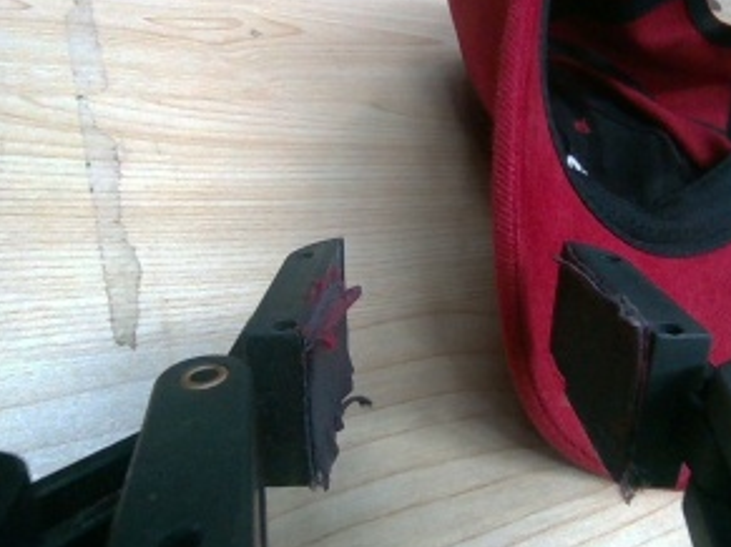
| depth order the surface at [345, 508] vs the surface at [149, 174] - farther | surface at [149, 174] |
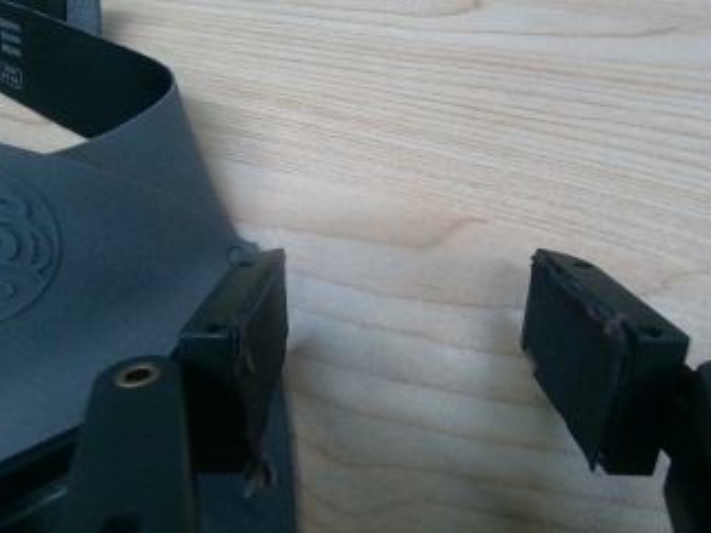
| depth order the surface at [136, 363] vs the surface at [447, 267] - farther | surface at [447, 267] |
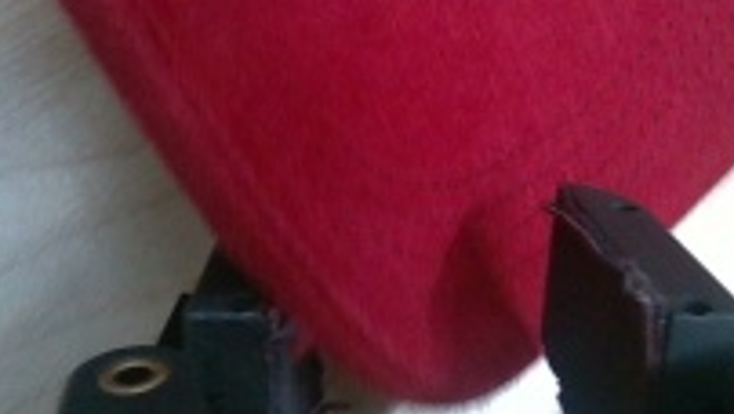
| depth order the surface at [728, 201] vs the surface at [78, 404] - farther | surface at [728, 201] |
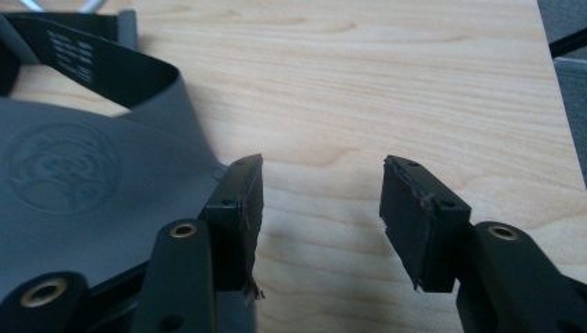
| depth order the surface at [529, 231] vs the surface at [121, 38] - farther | surface at [121, 38] |
